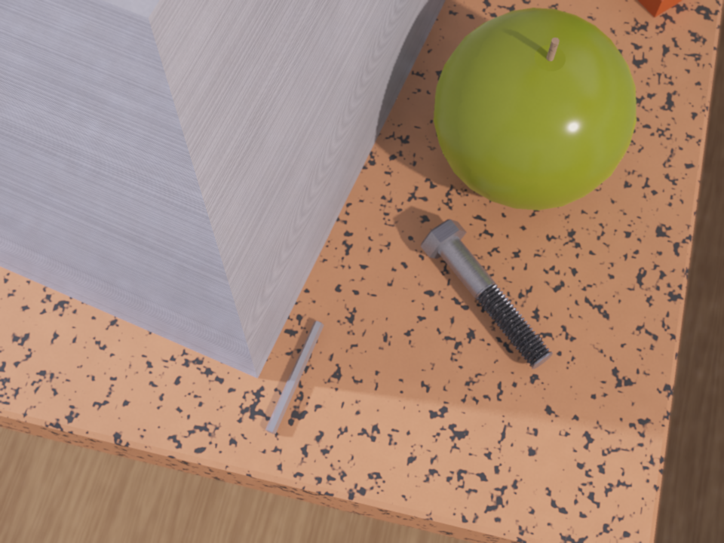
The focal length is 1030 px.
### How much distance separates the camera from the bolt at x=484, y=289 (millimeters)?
382

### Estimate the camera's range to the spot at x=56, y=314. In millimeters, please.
389

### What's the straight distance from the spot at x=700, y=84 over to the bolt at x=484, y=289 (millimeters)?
137

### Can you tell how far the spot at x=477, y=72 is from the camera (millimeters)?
359

